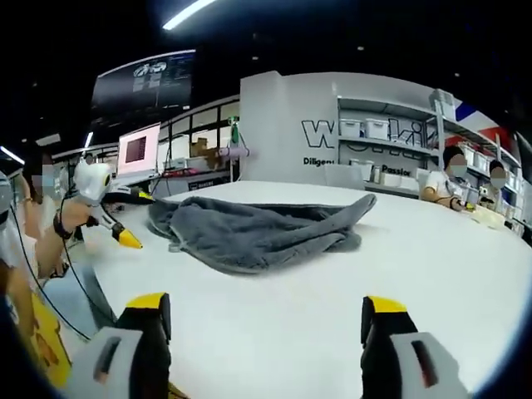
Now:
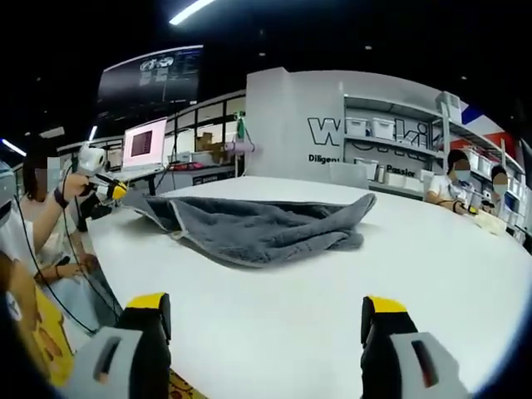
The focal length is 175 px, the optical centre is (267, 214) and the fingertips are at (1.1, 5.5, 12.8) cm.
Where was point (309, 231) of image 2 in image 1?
[306, 234]
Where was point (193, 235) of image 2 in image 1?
[190, 244]
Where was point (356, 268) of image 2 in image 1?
[354, 270]
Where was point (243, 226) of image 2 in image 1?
[241, 231]
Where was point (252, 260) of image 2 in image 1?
[249, 266]
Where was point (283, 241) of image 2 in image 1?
[281, 245]
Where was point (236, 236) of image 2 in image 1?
[234, 241]
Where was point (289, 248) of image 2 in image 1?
[287, 252]
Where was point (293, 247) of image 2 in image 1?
[290, 250]
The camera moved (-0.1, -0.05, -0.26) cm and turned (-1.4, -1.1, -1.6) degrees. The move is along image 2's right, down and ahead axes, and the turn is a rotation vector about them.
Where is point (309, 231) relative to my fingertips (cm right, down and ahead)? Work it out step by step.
In image 1: (306, 234)
Lens distortion: small
With the camera's turn undone = (306, 234) rotated by (1.4, 1.1, 1.6) degrees = (309, 231)
Parallax in x = 309 − 309 = 0 px, too small to triangulate
Depth ≈ 30.3 cm
Right of the camera = (x − centre x) × depth / focal length = (309 − 267) × 30.3 / 175 = 7.3 cm
Down from the camera = (y − centre y) × depth / focal length = (231 − 214) × 30.3 / 175 = 2.9 cm
From the fingertips = (right, down, depth) − fingertips = (7.3, 2.9, 30.3) − (1.1, 5.5, 12.8) = (6.2, -2.6, 17.5) cm
Between the fingers? no
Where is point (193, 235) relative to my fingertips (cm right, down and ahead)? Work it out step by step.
In image 1: (190, 244)
Lens distortion: small
With the camera's turn undone = (190, 244) rotated by (1.4, 1.1, 1.6) degrees = (194, 237)
Parallax in y = 237 − 235 = 2 px, too small to triangulate
Depth ≈ 31.3 cm
Right of the camera ≈ -14.1 cm
Down from the camera ≈ 4.0 cm
From the fingertips = (right, down, depth) − fingertips = (-14.1, 4.0, 31.3) − (1.1, 5.5, 12.8) = (-15.2, -1.5, 18.5) cm
Between the fingers? no
